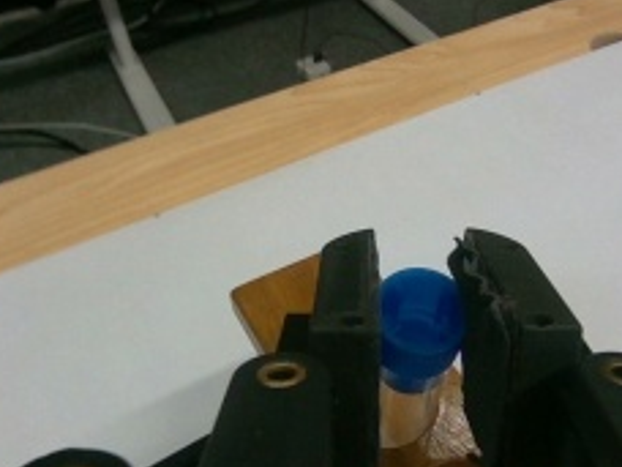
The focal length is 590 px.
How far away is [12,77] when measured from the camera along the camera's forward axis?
1669 mm

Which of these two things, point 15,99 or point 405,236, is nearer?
point 405,236

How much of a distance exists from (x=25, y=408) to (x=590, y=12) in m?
0.471

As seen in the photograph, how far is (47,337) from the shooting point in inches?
10.02

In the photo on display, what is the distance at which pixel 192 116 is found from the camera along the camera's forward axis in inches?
57.60

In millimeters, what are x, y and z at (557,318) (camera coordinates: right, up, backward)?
(31, -11, -71)

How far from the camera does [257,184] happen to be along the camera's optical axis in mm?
314

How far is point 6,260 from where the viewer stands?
12.35 inches

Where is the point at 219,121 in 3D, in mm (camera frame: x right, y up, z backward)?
(-57, 71, -388)

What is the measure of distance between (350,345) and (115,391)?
183 mm

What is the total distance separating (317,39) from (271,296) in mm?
1633

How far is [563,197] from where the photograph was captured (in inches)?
11.33

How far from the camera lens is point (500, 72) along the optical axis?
409 mm

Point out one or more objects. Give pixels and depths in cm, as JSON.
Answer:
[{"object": "blue cap", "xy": [418, 326], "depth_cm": 8.5}]

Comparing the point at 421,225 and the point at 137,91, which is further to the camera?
the point at 137,91

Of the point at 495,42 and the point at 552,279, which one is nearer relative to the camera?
the point at 552,279

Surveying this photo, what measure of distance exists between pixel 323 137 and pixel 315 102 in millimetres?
40

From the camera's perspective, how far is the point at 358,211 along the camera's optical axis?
29.2 cm
